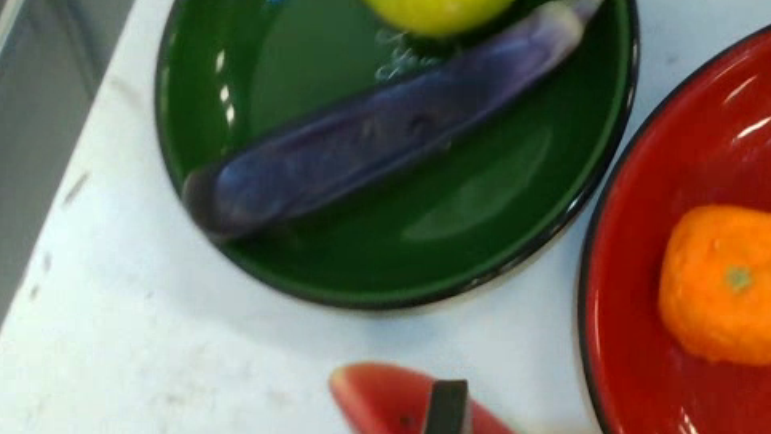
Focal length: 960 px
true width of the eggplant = 3.5 centimetres
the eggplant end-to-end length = 18.0 centimetres
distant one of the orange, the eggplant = The eggplant
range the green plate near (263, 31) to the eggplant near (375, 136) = 10.7 centimetres
